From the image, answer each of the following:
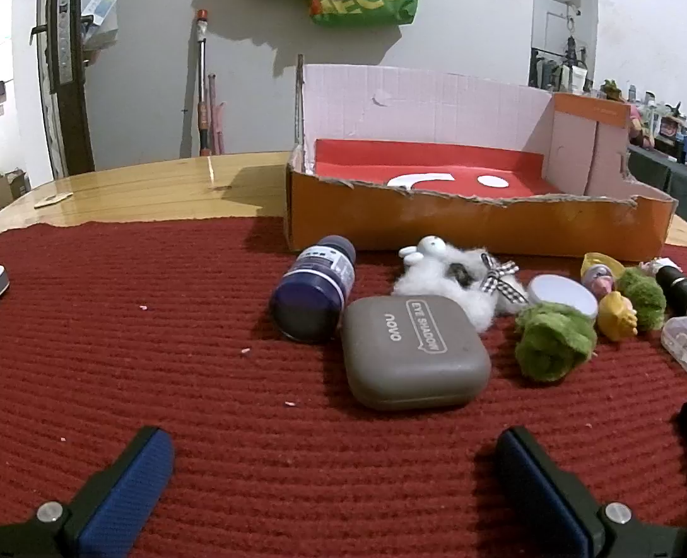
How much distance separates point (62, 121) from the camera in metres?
0.654

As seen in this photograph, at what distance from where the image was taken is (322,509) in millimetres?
94

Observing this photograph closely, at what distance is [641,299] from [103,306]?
28.0 cm

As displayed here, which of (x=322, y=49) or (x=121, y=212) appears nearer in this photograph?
(x=121, y=212)

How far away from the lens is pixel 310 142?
0.381 metres

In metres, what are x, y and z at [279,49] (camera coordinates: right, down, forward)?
(-0.211, -0.791, 1.147)

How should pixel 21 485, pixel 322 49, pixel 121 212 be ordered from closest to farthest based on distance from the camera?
pixel 21 485 < pixel 121 212 < pixel 322 49

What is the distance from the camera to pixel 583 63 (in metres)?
3.380

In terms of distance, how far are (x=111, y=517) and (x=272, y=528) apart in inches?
1.74

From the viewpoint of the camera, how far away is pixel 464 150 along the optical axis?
15.60 inches

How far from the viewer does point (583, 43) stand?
3.249 meters

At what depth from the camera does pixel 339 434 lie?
0.117 m

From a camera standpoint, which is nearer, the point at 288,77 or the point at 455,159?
the point at 455,159

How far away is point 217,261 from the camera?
21.6 centimetres

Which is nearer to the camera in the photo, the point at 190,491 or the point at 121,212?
the point at 190,491

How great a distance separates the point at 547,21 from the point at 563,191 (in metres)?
4.510

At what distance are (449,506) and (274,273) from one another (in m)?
0.144

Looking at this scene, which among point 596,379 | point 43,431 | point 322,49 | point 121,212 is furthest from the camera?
point 322,49

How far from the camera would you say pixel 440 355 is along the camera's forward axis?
0.402 feet

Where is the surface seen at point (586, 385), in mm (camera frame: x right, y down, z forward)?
(101, 41, 133)

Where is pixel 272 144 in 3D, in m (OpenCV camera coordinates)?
(-0.250, -0.487, 1.315)

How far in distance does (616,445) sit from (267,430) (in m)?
0.127

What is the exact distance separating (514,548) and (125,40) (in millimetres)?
1622
